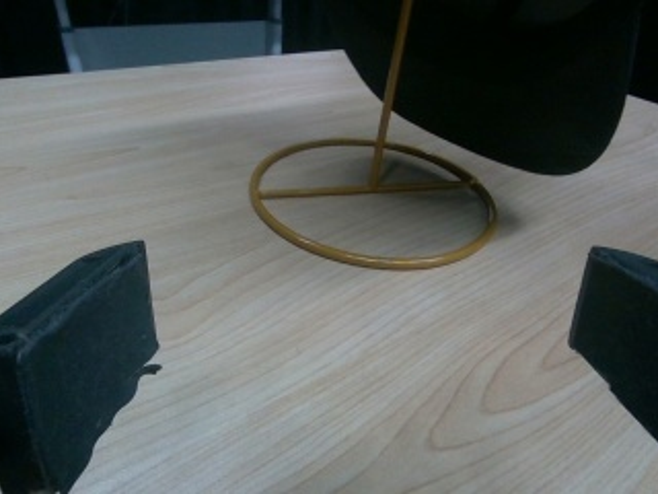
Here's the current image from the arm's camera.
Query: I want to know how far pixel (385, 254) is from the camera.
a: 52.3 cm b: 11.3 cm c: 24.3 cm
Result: c
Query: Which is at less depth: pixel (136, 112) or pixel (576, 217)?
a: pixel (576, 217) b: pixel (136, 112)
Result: a
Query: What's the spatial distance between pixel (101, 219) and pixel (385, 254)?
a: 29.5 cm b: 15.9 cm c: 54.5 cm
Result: b
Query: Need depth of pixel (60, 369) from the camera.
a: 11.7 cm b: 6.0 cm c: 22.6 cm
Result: b
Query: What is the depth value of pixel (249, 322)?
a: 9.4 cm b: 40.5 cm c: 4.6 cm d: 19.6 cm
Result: d
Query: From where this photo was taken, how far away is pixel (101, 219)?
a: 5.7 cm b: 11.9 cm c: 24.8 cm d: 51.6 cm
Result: c
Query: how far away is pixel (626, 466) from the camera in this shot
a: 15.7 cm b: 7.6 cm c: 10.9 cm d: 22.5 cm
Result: a
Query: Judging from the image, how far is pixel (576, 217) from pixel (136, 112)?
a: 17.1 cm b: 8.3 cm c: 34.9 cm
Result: c
